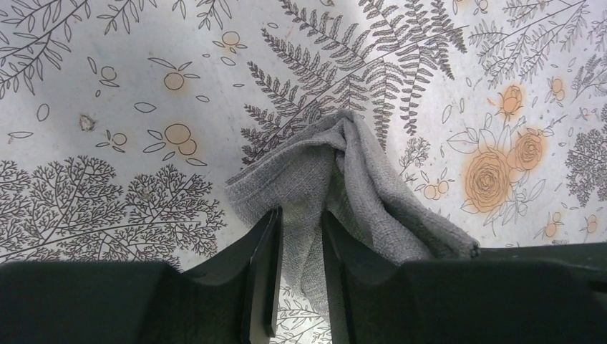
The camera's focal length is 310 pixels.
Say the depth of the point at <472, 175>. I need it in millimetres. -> Estimated at 202 mm.
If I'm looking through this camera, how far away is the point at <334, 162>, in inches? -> Roughly 5.8 in.
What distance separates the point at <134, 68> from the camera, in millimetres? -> It's roughly 135 mm from the lens.
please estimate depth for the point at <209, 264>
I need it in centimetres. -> Its depth is about 8.2 cm.
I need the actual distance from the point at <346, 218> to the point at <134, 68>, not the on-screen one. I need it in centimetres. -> 11.9 cm or so.
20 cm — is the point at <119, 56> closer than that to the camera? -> yes
